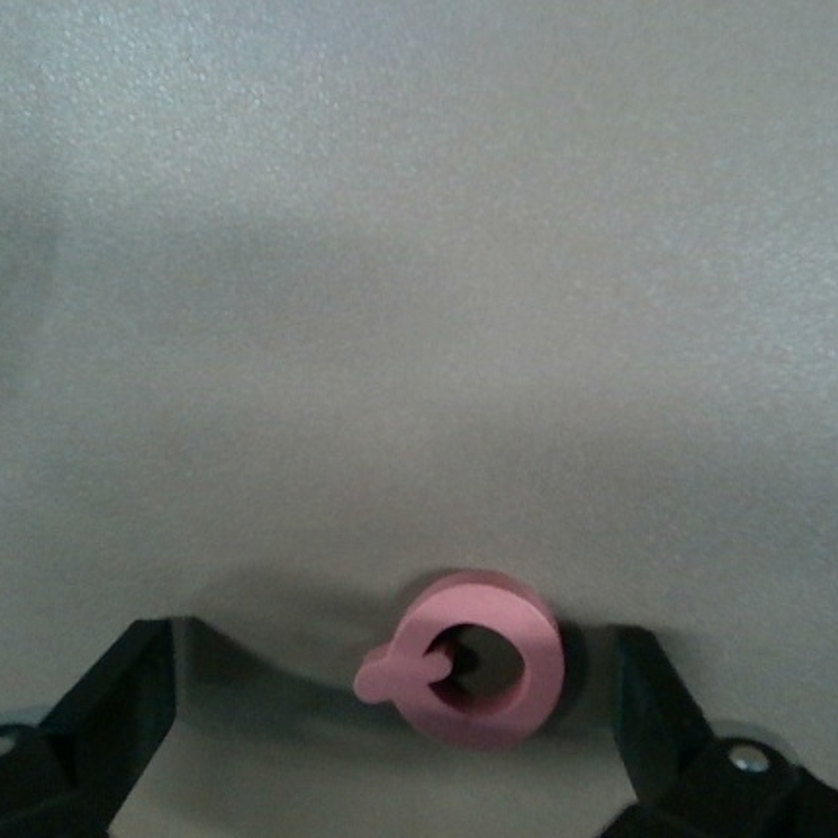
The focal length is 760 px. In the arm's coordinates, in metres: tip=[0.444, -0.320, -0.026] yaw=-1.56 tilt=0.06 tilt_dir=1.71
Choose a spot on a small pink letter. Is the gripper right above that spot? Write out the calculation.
Small pink letter: at (465, 662)
Where the gripper would land: (396, 664)
Gap right in the picture ≈ 0.016 m
Gap up in the picture ≈ 0.010 m
Picture right, in the arm's axes = (cos(yaw), sin(yaw)) = (cos(-1.56), sin(-1.56)) = (0.011, -1.000)
Picture up, in the arm's axes = (-sin(yaw), cos(yaw)) = (1.000, 0.011)
Move = gap right × picture right + gap up × picture up = 0.016 × (0.011, -1.000) + 0.010 × (1.000, 0.011) = (0.010, -0.016) m
Goal = tip + move = (0.444, -0.320) + (0.010, -0.016) = (0.454, -0.336) m
Distance to move = √(0.010² + (-0.016)²) = 0.019 m
Lined up (within 0.02 m)? 0.019 < 0.02, so yes
